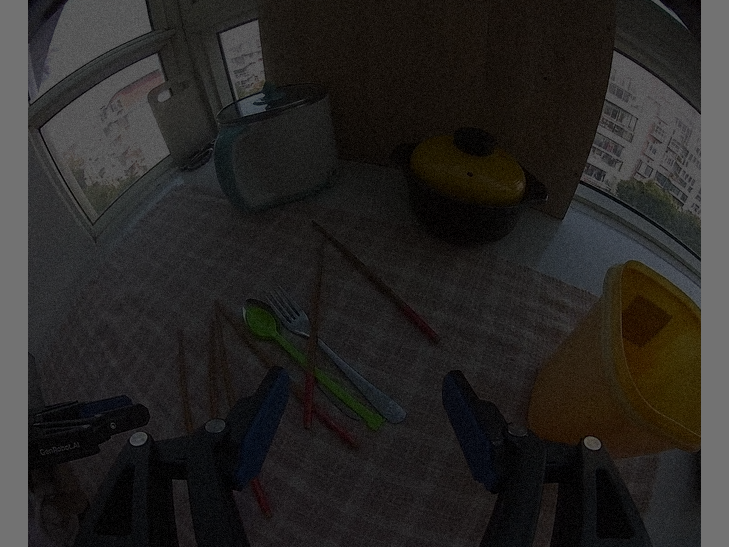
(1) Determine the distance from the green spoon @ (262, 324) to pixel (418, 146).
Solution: About 280 mm
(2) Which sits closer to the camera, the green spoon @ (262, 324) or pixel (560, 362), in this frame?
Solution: Pixel (560, 362)
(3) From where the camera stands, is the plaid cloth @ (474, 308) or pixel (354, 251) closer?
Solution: The plaid cloth @ (474, 308)
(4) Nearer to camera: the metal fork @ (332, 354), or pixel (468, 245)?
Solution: The metal fork @ (332, 354)
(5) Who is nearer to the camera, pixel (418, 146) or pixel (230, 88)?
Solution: Pixel (418, 146)
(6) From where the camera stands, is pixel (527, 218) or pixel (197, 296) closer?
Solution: Pixel (197, 296)
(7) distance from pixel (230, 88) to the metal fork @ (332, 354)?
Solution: About 734 mm
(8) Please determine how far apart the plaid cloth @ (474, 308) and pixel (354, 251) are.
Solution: About 152 mm
